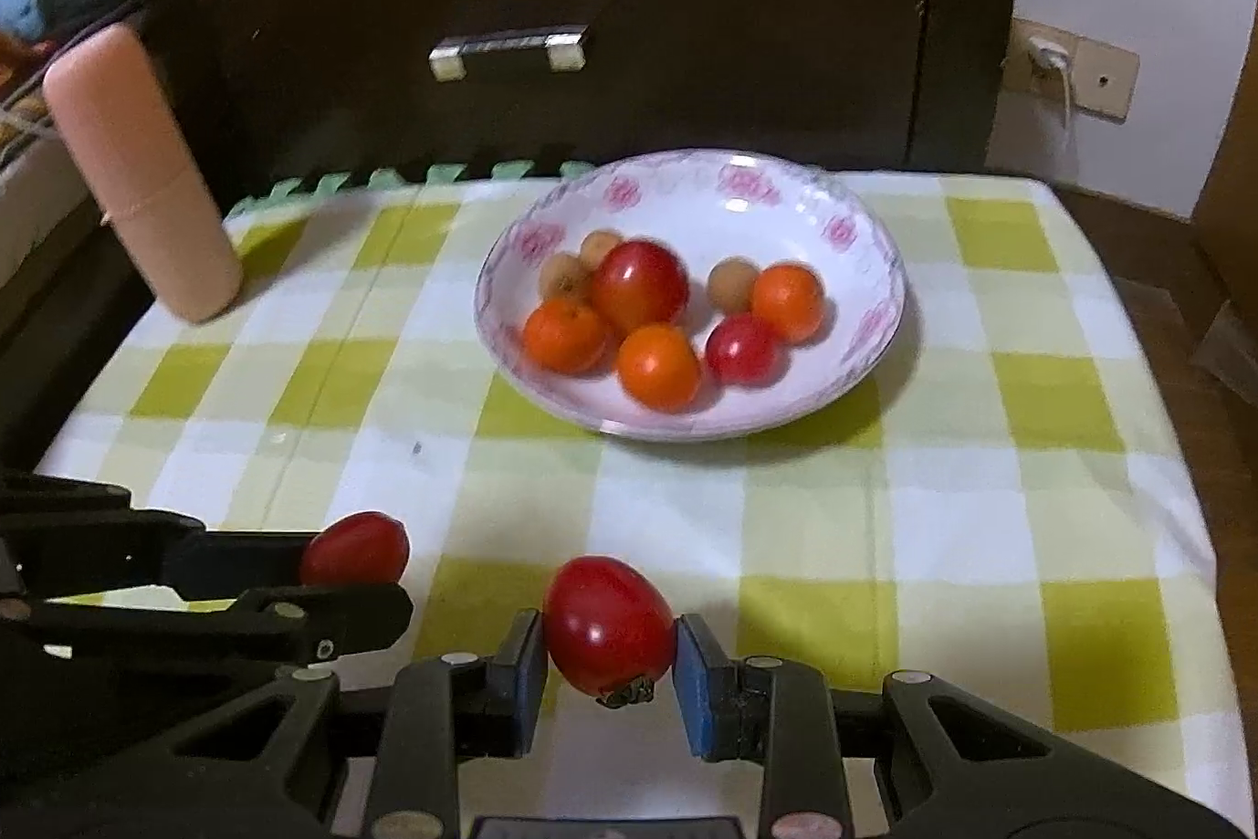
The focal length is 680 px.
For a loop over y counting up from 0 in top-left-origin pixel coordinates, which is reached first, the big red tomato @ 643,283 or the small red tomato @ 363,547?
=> the big red tomato
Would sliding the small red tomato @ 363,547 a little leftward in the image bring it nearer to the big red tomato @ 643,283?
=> no
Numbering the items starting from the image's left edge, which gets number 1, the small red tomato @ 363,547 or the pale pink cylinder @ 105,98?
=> the pale pink cylinder
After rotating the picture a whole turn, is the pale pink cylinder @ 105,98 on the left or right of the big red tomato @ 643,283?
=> left
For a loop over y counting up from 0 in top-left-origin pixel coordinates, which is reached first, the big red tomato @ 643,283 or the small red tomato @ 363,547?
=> the big red tomato
